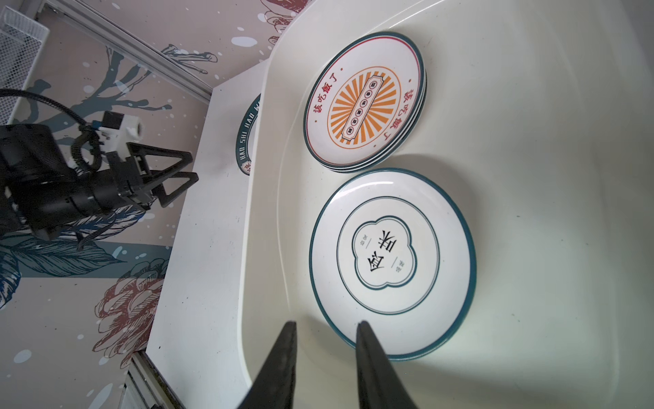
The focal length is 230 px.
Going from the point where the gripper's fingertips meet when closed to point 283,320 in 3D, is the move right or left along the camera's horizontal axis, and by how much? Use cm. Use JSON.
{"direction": "left", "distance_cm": 5.7}

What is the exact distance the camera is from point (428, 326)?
20.8 cm

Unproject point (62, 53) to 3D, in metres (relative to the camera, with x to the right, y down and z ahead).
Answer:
(-0.583, -0.305, 0.507)

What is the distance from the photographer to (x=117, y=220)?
58.8 centimetres

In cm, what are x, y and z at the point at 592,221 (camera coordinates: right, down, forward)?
(20.3, 1.5, 17.5)

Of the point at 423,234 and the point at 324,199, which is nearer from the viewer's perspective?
the point at 423,234

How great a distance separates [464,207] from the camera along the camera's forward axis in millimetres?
230

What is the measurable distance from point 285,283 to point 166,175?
232 millimetres

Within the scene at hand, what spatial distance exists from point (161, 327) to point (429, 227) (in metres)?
0.656

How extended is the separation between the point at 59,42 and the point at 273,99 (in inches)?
21.94

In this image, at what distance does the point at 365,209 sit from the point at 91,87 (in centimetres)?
71.1

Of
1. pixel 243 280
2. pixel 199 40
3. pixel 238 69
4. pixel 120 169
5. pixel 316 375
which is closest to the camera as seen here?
pixel 316 375

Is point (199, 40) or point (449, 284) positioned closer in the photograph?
point (449, 284)

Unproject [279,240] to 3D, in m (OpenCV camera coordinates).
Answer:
(-0.068, 0.054, 0.337)

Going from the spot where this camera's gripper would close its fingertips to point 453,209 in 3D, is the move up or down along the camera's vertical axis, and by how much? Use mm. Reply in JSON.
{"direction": "up", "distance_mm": 43}

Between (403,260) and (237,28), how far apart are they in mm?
560

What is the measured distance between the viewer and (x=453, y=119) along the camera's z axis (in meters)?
0.254

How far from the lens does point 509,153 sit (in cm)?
21.6

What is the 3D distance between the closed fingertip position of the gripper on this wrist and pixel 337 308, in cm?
18.8

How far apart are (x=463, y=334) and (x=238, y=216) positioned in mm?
408

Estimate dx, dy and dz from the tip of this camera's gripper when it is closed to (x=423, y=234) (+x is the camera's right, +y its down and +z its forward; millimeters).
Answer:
(100, -19, 138)

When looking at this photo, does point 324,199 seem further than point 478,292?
Yes

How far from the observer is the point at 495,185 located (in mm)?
217

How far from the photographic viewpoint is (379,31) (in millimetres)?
330

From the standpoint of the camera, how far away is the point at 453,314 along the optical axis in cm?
19.4

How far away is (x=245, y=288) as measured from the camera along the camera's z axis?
0.285 meters

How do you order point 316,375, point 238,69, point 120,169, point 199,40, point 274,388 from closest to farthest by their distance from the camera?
point 274,388 < point 316,375 < point 120,169 < point 199,40 < point 238,69
